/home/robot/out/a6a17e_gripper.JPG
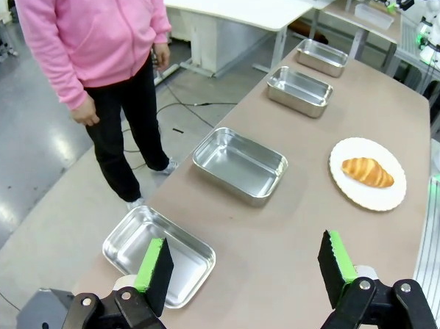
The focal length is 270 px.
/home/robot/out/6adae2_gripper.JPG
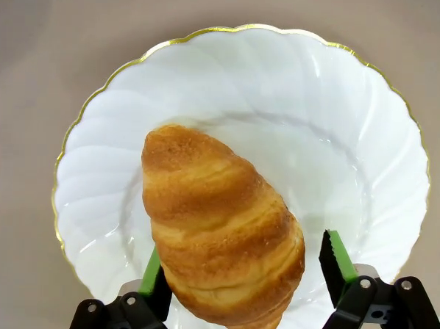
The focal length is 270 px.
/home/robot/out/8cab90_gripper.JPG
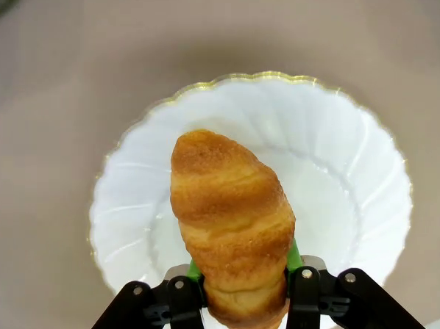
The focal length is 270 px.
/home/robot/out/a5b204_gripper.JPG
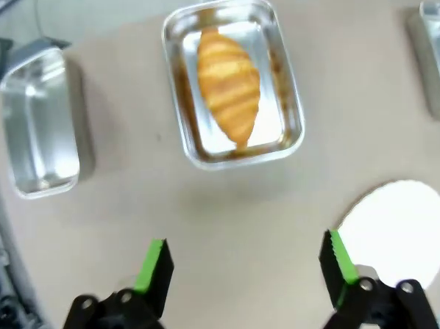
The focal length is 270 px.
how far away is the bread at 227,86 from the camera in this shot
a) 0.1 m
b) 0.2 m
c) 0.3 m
c
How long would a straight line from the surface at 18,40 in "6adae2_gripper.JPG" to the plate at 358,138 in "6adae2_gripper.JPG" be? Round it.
0.2 m
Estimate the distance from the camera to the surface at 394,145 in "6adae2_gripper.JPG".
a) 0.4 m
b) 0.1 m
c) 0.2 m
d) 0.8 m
b
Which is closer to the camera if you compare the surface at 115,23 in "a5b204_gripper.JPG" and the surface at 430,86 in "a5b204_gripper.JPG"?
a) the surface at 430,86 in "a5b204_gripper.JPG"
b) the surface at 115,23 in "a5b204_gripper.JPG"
a
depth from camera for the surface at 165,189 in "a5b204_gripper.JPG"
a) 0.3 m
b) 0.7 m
a
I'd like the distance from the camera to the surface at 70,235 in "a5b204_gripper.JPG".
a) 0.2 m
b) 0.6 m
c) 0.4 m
c
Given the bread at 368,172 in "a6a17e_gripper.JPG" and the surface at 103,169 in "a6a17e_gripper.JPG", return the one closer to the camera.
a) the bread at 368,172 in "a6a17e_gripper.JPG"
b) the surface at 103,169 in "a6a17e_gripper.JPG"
a
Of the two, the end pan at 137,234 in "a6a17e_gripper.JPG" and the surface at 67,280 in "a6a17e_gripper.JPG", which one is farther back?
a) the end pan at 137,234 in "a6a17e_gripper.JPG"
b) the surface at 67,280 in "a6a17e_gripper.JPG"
b
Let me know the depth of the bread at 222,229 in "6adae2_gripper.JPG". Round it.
0.1 m
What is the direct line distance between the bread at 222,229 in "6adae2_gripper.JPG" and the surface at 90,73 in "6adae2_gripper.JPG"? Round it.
0.1 m
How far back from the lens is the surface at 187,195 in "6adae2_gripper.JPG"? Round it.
0.1 m
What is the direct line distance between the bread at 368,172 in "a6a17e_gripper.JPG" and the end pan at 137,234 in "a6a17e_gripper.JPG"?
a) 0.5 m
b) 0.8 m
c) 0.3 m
a
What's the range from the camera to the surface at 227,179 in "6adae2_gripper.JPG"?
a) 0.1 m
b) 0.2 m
a
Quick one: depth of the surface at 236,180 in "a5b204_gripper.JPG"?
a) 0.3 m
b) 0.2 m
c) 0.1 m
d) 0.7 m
a
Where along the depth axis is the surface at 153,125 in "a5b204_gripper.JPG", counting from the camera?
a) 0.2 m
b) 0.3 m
b
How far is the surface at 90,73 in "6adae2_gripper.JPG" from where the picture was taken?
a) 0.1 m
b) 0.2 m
a
